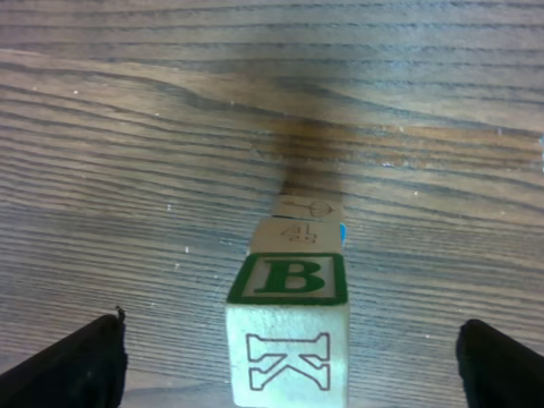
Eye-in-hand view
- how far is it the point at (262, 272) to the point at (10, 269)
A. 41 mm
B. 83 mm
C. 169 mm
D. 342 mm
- C.
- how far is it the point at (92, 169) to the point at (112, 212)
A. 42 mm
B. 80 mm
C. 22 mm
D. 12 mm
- C.
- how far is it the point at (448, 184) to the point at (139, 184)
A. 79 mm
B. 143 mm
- B.
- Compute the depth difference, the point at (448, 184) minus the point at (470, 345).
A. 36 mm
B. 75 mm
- B.
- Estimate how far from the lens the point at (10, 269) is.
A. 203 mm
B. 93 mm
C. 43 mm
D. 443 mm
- A.
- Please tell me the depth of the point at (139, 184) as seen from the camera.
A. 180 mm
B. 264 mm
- A.
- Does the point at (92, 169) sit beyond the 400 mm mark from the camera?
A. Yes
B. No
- B.
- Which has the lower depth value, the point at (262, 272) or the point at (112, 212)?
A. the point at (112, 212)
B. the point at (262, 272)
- B.
